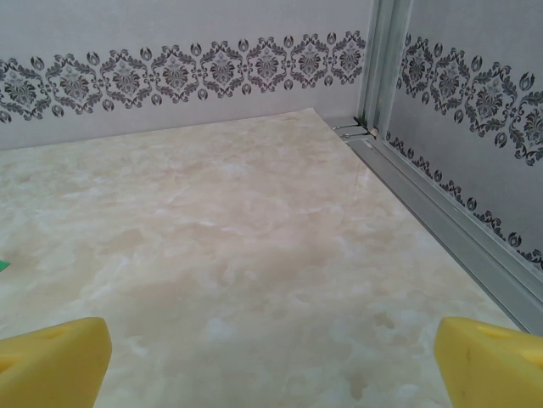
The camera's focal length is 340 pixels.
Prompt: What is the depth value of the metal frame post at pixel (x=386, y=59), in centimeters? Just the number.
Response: 49.1

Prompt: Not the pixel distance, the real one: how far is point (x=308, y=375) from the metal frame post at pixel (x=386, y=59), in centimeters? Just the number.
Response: 45.9

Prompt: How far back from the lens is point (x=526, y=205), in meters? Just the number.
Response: 0.332

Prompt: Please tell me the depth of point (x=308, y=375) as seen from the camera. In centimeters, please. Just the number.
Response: 19.4

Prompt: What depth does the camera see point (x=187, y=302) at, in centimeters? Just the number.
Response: 23.2

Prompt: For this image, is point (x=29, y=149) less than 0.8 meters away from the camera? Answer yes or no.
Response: yes

